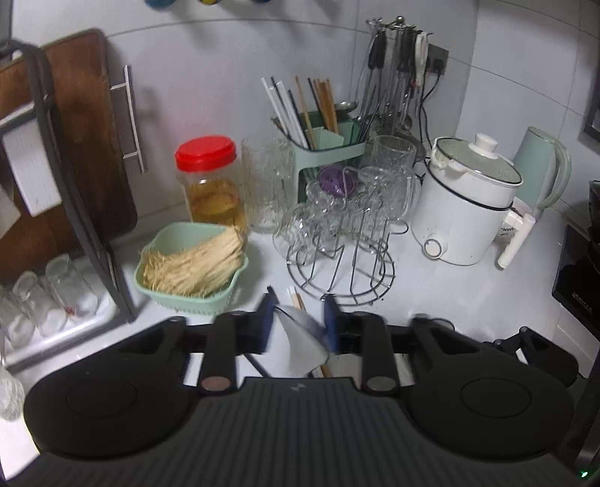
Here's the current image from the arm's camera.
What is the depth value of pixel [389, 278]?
Maybe 41.5cm.
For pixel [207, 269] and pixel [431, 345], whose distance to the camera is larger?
Pixel [207, 269] is the more distant one.
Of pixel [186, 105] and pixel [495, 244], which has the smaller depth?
It's pixel [186, 105].
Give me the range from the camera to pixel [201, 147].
Estimated at 36.8cm.
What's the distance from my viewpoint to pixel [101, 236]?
Estimated at 31.3cm.
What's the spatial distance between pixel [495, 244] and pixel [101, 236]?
Approximately 71.0cm.
